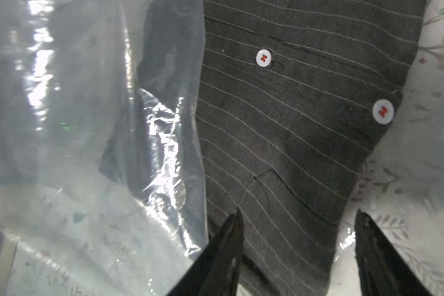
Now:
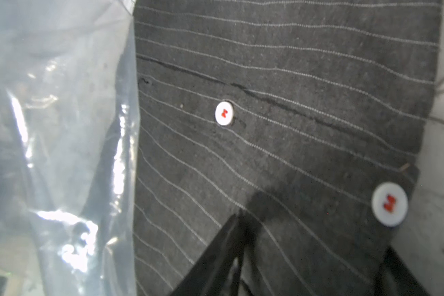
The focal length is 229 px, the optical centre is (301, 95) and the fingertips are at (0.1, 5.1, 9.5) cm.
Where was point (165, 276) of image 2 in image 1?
[210, 173]
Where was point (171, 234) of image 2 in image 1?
[216, 143]
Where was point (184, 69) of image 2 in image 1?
[222, 22]
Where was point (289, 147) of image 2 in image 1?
[318, 79]
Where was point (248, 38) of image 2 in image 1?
[282, 2]
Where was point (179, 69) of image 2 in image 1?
[218, 21]
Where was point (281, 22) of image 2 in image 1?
out of view
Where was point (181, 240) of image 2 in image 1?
[225, 146]
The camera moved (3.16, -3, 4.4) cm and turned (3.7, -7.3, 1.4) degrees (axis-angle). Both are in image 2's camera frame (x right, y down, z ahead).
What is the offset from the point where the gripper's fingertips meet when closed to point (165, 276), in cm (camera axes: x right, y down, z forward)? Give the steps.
In image 1: (210, 173)
Lens distortion: small
Without the rotation = (210, 173) rotated by (-3.7, 7.3, -1.4) degrees = (243, 188)
Disparity in y = 188 - 276 = -88 px
Pixels from centre = 188 - 95 = 93 px
Depth = (focal length · move down - pixels from centre · move ahead) / disparity = (229 · (-3) - 93 · 4.4) / (-88) = (-687 - 409.2) / (-88) = -1096.2 / (-88) = 12.5 cm
Right of the camera ≈ -7.4 cm
Down from the camera ≈ 9.2 cm
Offset = (right, down, depth) - fingertips = (-7.4, 9.2, 12.5) - (0.1, 5.1, 9.5) = (-7.5, 4.1, 3.0) cm
Between the fingers? no
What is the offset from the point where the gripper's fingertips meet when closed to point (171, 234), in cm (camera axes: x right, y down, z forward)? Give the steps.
In image 1: (216, 143)
Lens distortion: small
Without the rotation = (216, 143) rotated by (-3.7, 7.3, -1.4) degrees = (248, 158)
Disparity in x = 248 - 171 = 77 px
Pixels from centre = 248 - 301 = -53 px
Depth = (focal length · move right - pixels from centre · move ahead) / disparity = (229 · 3.16 - (-53) · 4.4) / 77 = (723.64 - (-233.2)) / 77 = 956.84 / 77 = 12.4 cm
Right of the camera ≈ -7.0 cm
Down from the camera ≈ 7.0 cm
Offset = (right, down, depth) - fingertips = (-7.0, 7.0, 12.4) - (0.1, 5.1, 9.5) = (-7.1, 1.9, 2.9) cm
Between the fingers? no
